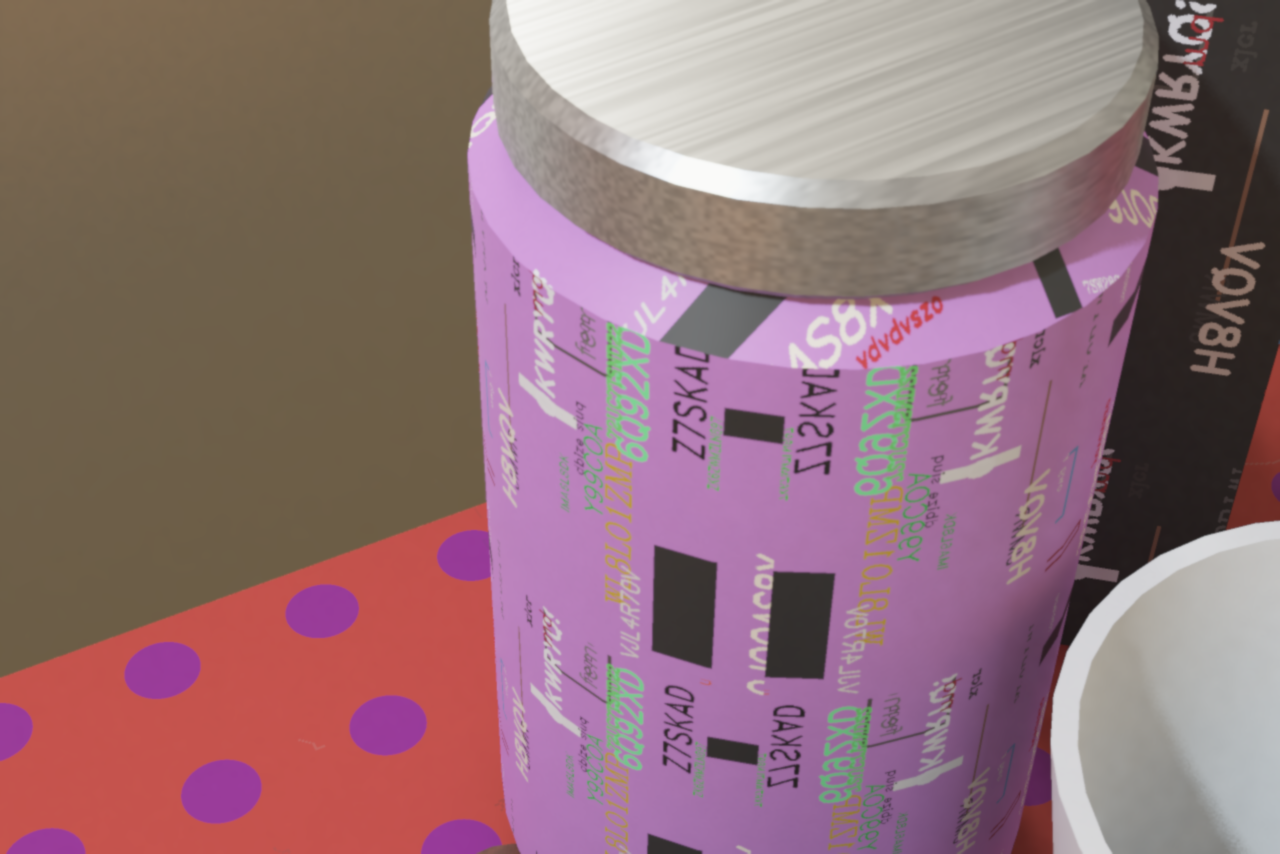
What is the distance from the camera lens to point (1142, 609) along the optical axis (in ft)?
0.82

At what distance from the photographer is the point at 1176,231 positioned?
28.5cm

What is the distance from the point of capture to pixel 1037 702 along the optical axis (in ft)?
0.90

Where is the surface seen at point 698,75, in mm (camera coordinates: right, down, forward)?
(6, -37, 213)

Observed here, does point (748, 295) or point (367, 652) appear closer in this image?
point (748, 295)

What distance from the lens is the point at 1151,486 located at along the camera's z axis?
31.7cm

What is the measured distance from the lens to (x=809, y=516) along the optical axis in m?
0.22

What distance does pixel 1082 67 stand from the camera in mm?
215

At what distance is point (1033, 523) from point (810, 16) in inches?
2.54

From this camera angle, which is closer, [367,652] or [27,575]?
[367,652]

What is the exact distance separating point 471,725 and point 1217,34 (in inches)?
6.22

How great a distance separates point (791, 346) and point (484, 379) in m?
0.05

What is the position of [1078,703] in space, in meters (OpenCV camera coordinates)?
(0.051, 0.032, 0.235)

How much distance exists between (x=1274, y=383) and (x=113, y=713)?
0.23 meters

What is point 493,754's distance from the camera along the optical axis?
0.33 meters

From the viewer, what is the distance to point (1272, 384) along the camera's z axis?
39.7cm

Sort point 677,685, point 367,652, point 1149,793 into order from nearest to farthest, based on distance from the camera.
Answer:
point 677,685 < point 1149,793 < point 367,652

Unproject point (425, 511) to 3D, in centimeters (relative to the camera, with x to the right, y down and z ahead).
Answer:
(-8.7, 3.4, 82.4)

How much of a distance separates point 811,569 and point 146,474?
1.798ft

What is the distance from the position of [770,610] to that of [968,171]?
2.34 inches

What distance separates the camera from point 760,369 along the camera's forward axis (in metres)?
0.21

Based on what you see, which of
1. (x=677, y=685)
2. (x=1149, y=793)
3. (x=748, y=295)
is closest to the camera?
(x=748, y=295)
